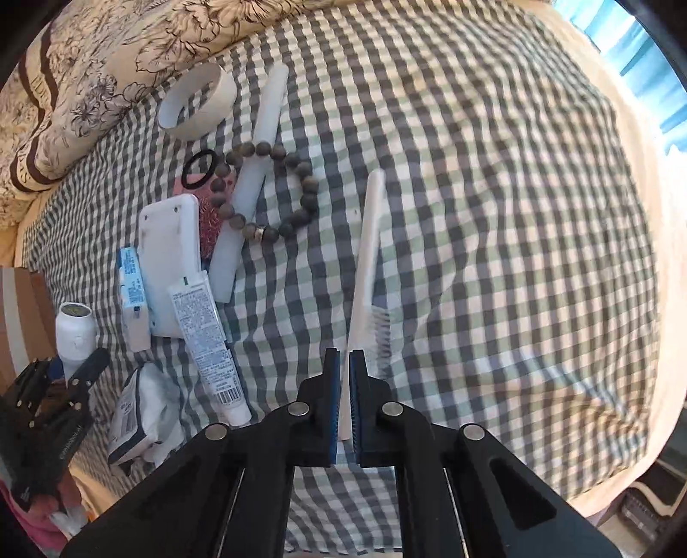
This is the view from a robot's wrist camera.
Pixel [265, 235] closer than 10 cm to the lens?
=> no
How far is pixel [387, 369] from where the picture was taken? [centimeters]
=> 16.0
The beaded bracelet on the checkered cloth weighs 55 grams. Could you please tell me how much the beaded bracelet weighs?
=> 55 grams
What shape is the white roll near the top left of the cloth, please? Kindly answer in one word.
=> Round
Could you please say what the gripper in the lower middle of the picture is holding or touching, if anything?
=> The gripper's jaws are at the long white comb-like object, though it isn't clear whether they are touching it.
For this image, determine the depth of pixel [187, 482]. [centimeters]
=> 4.2
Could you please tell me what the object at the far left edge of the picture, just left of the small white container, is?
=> It is a brown cardboard box.
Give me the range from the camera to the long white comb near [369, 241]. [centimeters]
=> 16.0
